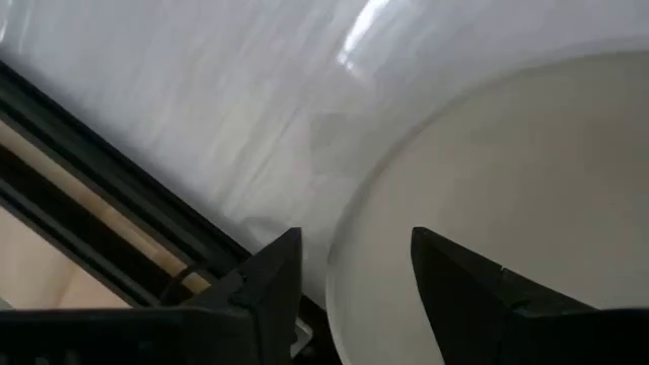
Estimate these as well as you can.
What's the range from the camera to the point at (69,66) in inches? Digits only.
8.0

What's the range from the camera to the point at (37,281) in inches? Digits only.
9.4

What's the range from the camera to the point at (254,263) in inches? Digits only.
3.1

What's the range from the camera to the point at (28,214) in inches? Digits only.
8.5

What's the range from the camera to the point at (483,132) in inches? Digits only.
6.6

